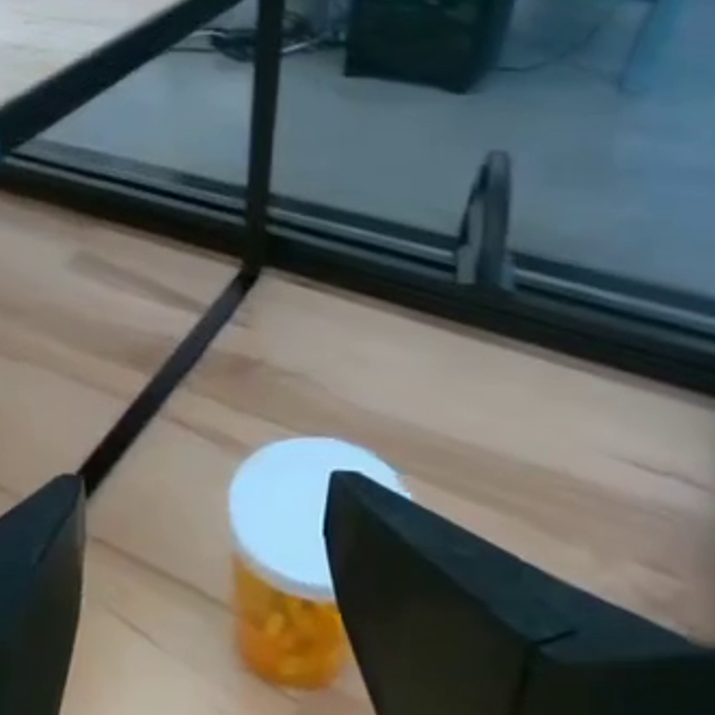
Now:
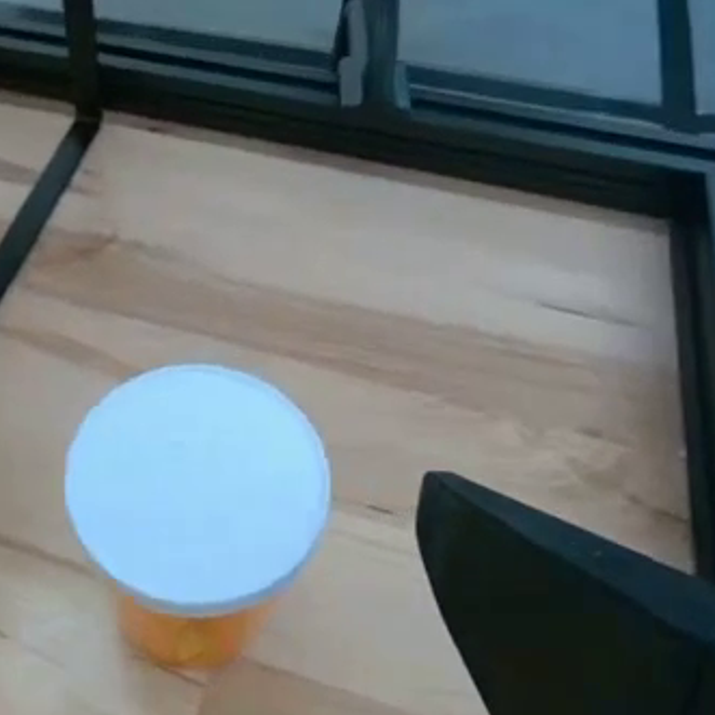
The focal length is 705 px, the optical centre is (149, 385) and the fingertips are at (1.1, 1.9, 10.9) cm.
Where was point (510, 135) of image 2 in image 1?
[602, 321]
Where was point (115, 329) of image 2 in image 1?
[256, 429]
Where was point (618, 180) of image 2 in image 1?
[701, 368]
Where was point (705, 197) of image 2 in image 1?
out of view
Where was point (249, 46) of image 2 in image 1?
[388, 226]
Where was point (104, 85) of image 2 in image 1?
[270, 248]
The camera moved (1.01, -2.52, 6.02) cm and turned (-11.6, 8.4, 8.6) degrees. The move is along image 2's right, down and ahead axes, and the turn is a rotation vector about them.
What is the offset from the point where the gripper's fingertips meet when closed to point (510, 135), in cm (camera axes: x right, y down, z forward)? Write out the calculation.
Match in image 1: (602, 321)
Lens distortion: small
Corrected for the turn = (602, 321) rotated by (11.6, -8.4, -8.6) degrees = (461, 125)
Disparity in x = 461 - 510 = -49 px
Pixels from centre = 461 - 149 = 312 px
Depth = (focal length · move right - pixels from centre · move ahead) / disparity = (705 · 1.01 - 312 · 6.02) / (-49) = (712.05 - 1878.24) / (-49) = -1166.19 / (-49) = 23.8 cm
Right of the camera ≈ 12.3 cm
Down from the camera ≈ -8.6 cm
From the fingertips = (right, down, depth) - fingertips = (12.3, -8.6, 23.8) - (1.1, 1.9, 10.9) = (11.2, -10.5, 12.9) cm
Between the fingers? no
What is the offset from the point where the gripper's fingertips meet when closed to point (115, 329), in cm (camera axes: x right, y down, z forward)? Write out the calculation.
Match in image 1: (256, 429)
Lens distortion: small
Corrected for the turn = (256, 429) rotated by (11.6, -8.4, -8.6) degrees = (147, 277)
Disparity in y = 277 - 329 = -52 px
Pixels from centre = 277 - 385 = -108 px
Depth = (focal length · move down - pixels from centre · move ahead) / disparity = (705 · (-2.52) - (-108) · 6.02) / (-52) = (-1776.6 - (-650.16)) / (-52) = -1126.44 / (-52) = 21.7 cm
Right of the camera = (x - centre x) · depth / focal length = (115 - 149) · 21.7 / 705 = -1.0 cm
Down from the camera = (y - centre y) · depth / focal length = (329 - 385) · 21.7 / 705 = -1.7 cm
From the fingertips = (right, down, depth) - fingertips = (-1.0, -1.7, 21.7) - (1.1, 1.9, 10.9) = (-2.1, -3.6, 10.8) cm
Between the fingers? no
